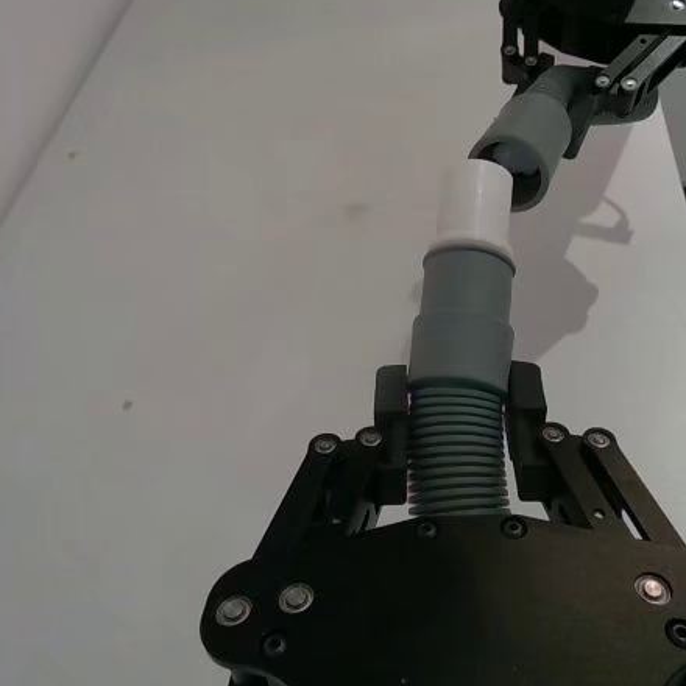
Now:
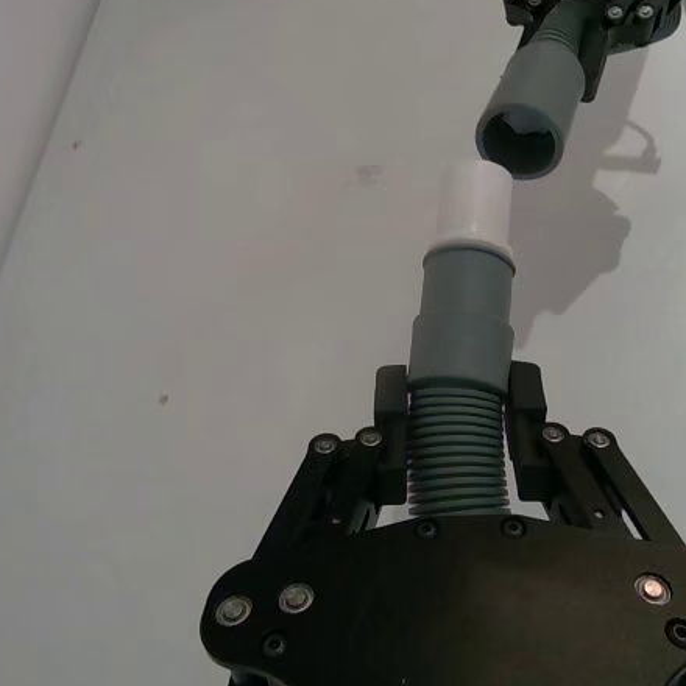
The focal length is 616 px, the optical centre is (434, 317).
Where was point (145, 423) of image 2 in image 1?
[112, 432]
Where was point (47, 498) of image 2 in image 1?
[1, 498]
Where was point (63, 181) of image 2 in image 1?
[58, 193]
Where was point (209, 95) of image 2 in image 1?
[212, 130]
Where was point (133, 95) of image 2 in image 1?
[138, 121]
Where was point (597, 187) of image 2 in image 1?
[570, 259]
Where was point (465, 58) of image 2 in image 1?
[459, 124]
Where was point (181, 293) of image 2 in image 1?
[163, 311]
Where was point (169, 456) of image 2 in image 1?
[132, 466]
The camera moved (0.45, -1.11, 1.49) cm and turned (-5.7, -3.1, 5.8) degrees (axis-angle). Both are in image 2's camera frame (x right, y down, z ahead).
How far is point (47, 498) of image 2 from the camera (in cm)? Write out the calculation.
Match in image 1: (1, 498)
Lens distortion: too large to triangulate
Depth ≈ 29.5 cm
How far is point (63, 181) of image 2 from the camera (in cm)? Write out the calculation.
Match in image 1: (58, 193)
Lens distortion: small
With the camera's turn undone = (58, 193) rotated by (5.7, 3.1, -5.8) degrees = (81, 170)
Shift in x = 81 - 63 = 18 px
Pixels from centre = 81 - 434 = -353 px
Depth = (focal length · move right - pixels from centre · move ahead) / shift = (616 · 0.45 - (-353) · 1.49) / 18 = (277.2 - (-525.97)) / 18 = 803.17 / 18 = 44.6 cm
